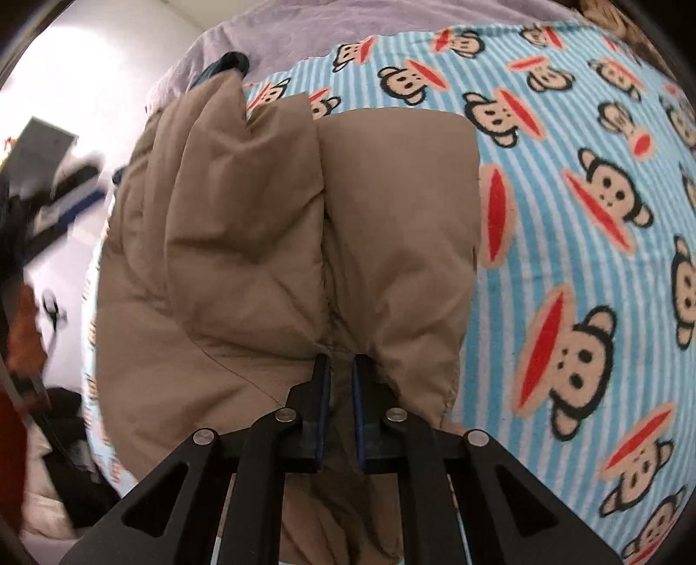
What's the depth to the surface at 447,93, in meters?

Maybe 0.189 meters.

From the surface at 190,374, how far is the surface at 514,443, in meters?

I get 0.187 meters.

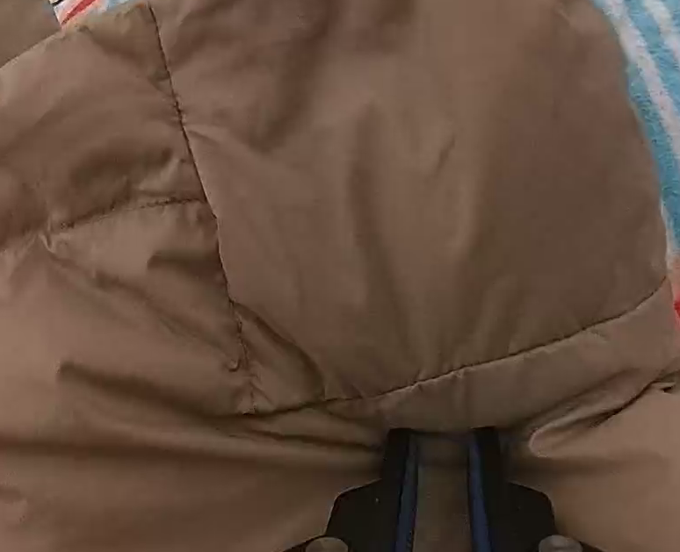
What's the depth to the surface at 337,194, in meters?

Maybe 0.099 meters.

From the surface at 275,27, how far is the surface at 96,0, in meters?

I get 0.205 meters.

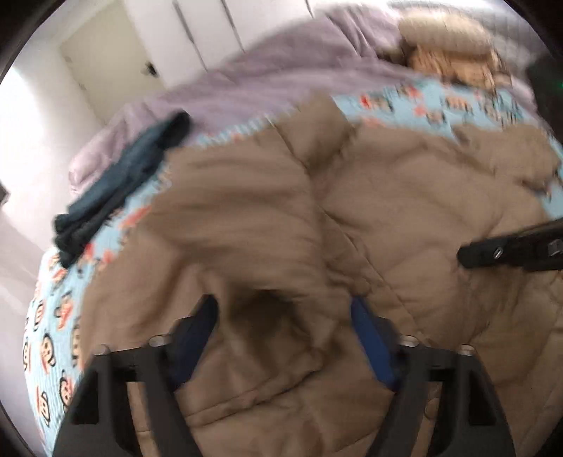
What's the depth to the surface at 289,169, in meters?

Maybe 0.204 meters.

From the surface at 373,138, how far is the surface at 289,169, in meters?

I get 0.113 meters.

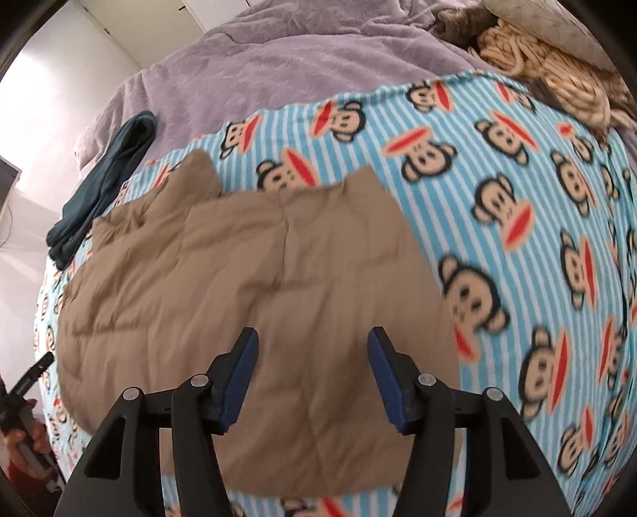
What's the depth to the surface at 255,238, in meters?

Maybe 0.175 meters.

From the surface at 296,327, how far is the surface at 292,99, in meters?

I get 0.348 meters.

